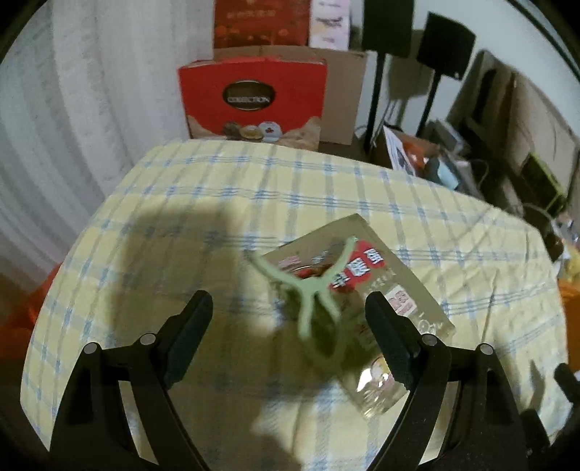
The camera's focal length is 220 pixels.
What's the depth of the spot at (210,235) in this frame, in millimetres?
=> 156 millimetres.
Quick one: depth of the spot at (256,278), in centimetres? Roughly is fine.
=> 14 centimetres.
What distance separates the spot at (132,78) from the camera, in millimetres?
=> 216 millimetres.
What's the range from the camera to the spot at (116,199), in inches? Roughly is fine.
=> 7 inches.
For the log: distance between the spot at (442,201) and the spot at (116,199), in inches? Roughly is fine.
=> 13 inches.
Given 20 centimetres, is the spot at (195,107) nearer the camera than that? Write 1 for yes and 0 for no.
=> 0
